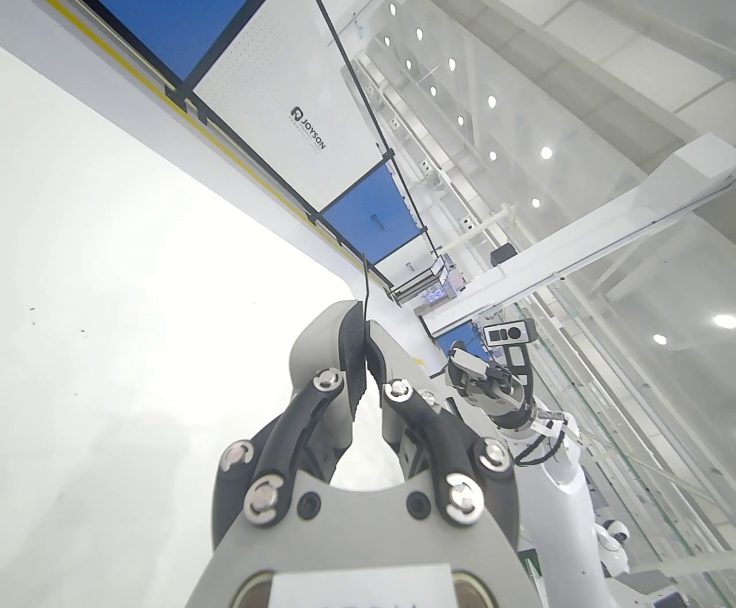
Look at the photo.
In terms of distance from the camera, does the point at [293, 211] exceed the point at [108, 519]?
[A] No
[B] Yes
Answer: B
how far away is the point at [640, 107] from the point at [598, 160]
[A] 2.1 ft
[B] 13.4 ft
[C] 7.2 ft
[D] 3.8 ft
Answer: A
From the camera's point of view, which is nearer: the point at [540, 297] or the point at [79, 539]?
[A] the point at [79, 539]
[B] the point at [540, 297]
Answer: A
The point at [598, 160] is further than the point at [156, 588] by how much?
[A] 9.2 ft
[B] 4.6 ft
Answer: A
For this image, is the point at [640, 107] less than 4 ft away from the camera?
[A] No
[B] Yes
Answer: A
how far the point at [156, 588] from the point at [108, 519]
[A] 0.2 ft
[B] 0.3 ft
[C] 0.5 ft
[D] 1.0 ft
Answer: A
